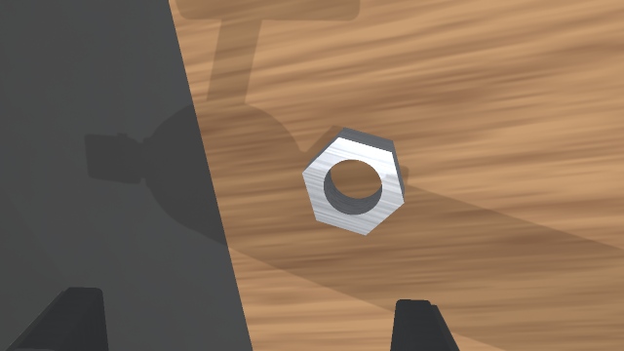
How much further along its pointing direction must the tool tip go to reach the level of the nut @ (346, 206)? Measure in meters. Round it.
about 0.10 m
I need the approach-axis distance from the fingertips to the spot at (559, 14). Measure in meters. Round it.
about 0.10 m
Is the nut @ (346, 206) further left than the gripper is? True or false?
false
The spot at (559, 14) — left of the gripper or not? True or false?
false
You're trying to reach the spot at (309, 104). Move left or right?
right
